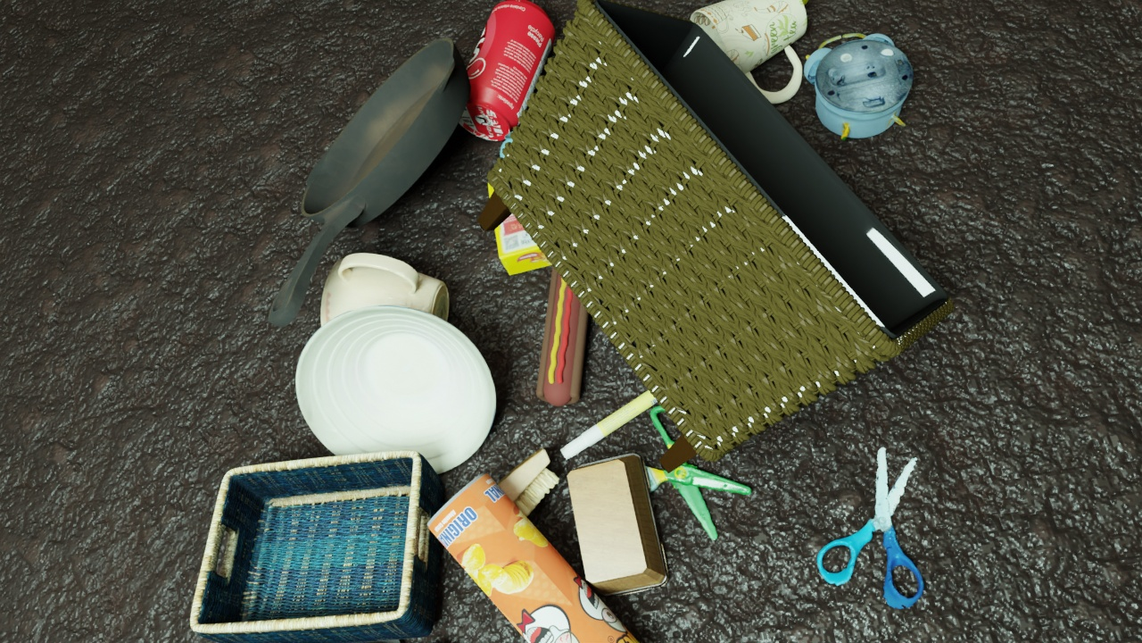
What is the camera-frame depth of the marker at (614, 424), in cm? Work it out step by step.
Edges: (562, 455), (653, 396)
Real span parallel to the image plane ≈ 9.7 cm
Apparent span = sqrt((653 - 562)^2 + (455 - 396)^2) = 108 px
Focal length ≈ 820 px
Distance = focal length * real span / apparent span = 820 * 9.7 / 108 = 73.6 cm
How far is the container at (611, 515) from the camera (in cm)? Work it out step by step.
Edges: (603, 459), (630, 592)
Real span parallel to the image plane ≈ 11.1 cm
Apparent span = sqrt((630 - 603)^2 + (592 - 459)^2) = 136 px
Distance = focal length * real span / apparent span = 820 * 11.1 / 136 = 66.9 cm
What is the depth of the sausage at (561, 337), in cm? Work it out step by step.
Edges: (569, 286), (553, 406)
Real span parallel to the image plane ≈ 11.3 cm
Apparent span = sqrt((569 - 553)^2 + (406 - 286)^2) = 121 px
Distance = focal length * real span / apparent span = 820 * 11.3 / 121 = 76.6 cm
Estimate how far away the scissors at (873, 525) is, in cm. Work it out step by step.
Edges: (885, 448), (885, 599)
Real span parallel to the image plane ≈ 12.2 cm
Apparent span = 599 - 448 = 151 px
Distance = focal length * real span / apparent span = 820 * 12.2 / 151 = 66.3 cm
